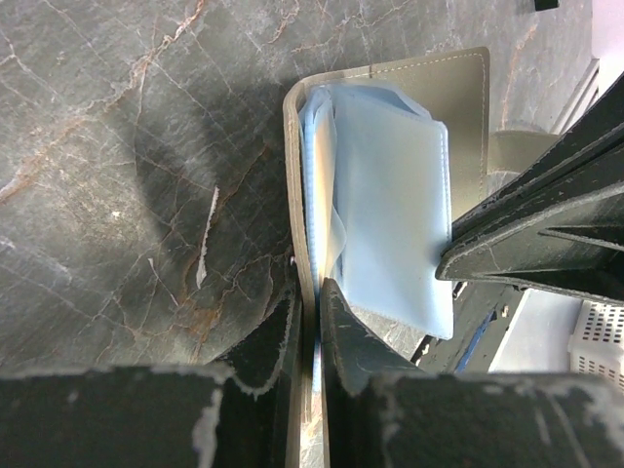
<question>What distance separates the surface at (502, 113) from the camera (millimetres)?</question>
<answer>It's roughly 335 millimetres from the lens.</answer>
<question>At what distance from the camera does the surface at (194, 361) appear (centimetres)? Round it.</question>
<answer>Roughly 15 centimetres.</answer>
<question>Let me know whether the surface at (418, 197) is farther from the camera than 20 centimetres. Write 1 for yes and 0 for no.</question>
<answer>0</answer>
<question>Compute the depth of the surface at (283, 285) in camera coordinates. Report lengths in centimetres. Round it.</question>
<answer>Its depth is about 17 centimetres.</answer>
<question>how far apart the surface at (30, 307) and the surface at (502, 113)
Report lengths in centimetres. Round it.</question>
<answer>The distance is about 34 centimetres.</answer>
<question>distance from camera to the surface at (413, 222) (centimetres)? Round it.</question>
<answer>The camera is 14 centimetres from the surface at (413, 222).</answer>
